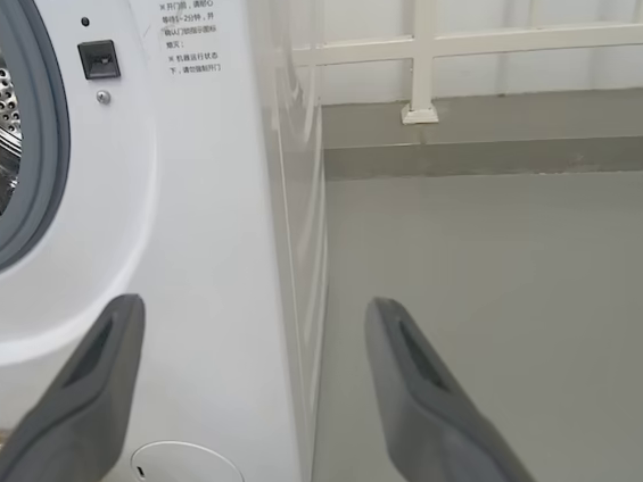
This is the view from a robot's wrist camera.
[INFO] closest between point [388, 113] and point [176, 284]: Point [176, 284]
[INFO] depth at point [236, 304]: 15 inches
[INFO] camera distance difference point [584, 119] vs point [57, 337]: 28 inches
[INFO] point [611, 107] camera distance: 46 inches
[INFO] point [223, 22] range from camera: 11 inches
